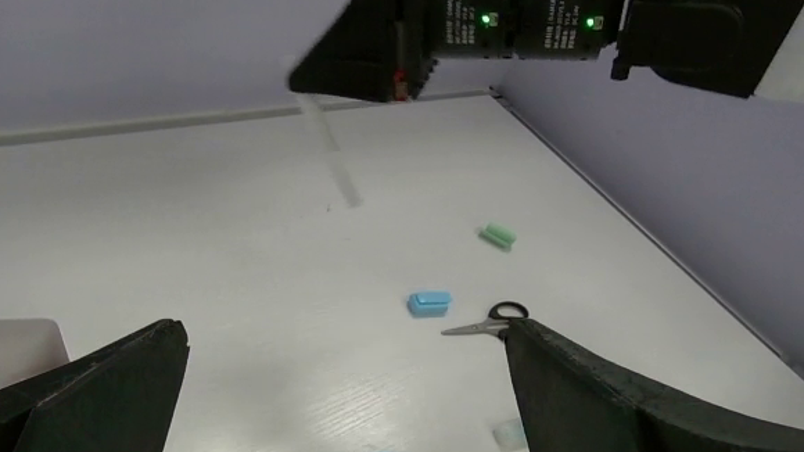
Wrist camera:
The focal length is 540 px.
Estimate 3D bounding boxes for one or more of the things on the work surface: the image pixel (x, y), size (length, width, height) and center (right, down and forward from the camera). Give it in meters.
blue eraser: [430, 304], [0.047, 0.022, 0.016], [0.029, 0.085, 0.587] m

